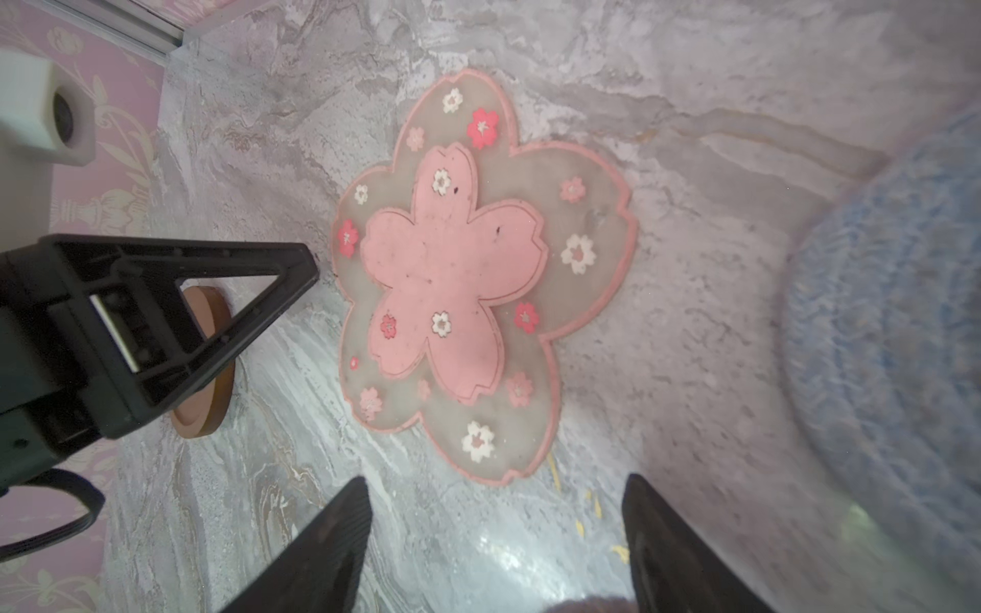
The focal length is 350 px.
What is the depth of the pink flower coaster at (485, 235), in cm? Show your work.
Physical size: about 12.4 cm
Opposite edges: (398, 430), (522, 146)
Size in pixels = sqrt((522 - 398)^2 + (430 - 146)^2) = 310 px
Distance from the camera = focal length * physical size / size in pixels = 350 * 12.4 / 310 = 14.0 cm
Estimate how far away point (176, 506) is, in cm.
29.6
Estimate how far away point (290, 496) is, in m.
0.201
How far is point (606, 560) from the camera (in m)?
0.106
